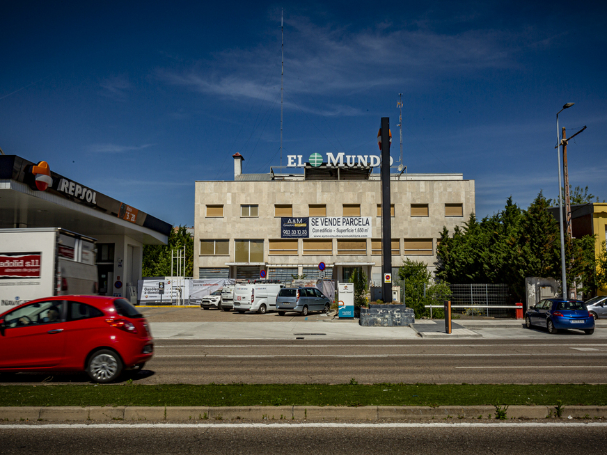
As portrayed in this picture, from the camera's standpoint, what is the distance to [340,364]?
1291 cm

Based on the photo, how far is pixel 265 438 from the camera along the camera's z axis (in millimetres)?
6348

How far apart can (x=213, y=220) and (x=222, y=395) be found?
1747 inches

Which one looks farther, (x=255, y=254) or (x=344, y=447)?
(x=255, y=254)

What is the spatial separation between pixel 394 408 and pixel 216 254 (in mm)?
45528

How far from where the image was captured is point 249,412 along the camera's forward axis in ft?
23.4

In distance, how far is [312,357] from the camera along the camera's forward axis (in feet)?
46.5

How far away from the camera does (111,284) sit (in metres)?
43.5

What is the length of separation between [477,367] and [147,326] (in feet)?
25.0

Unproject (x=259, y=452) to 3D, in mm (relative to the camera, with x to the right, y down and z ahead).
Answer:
(-501, 2558, 5872)

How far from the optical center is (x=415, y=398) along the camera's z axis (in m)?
7.72

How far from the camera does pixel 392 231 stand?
51714mm

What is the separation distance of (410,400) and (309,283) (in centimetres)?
3423

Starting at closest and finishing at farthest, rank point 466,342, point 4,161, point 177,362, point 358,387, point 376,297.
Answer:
1. point 358,387
2. point 177,362
3. point 466,342
4. point 4,161
5. point 376,297

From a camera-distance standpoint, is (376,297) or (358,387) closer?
(358,387)

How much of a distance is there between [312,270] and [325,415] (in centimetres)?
4402

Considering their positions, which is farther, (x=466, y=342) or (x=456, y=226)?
(x=456, y=226)

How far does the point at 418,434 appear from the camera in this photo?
6.45 meters

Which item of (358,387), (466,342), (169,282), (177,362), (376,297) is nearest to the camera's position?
(358,387)

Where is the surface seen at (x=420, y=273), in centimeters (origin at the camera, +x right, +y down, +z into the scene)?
(749, 297, 3288)

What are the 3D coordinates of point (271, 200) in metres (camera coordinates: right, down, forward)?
(-3.20, -2.73, 51.29)

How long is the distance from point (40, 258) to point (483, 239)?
29566 millimetres

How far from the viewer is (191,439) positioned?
6.35 metres
